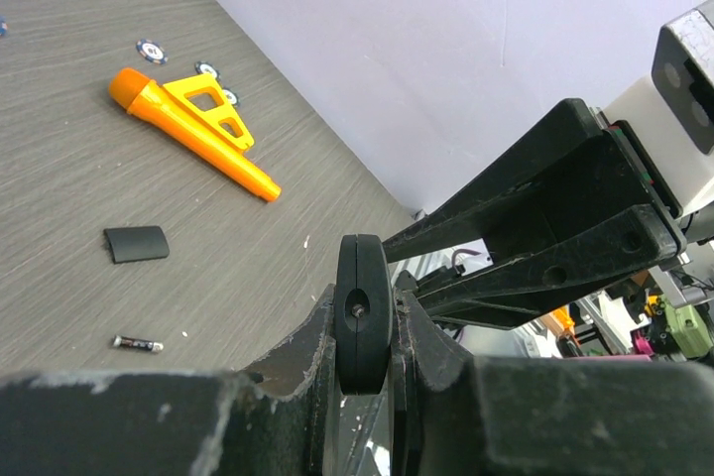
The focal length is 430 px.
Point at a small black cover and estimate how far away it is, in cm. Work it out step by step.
Position in the image: (138, 243)
Endpoints: (135, 227), (138, 260)
Size in pixels = √((138 - 135)² + (260 - 227)²) = 33 px
True size ≈ 3.5 cm
Distance = focal length · true size / size in pixels = 430 · 3.5 / 33 = 45.6 cm
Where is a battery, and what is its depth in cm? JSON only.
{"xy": [126, 342], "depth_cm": 38.7}
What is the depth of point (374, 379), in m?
0.097
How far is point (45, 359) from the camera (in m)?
0.345
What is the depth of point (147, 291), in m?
0.431
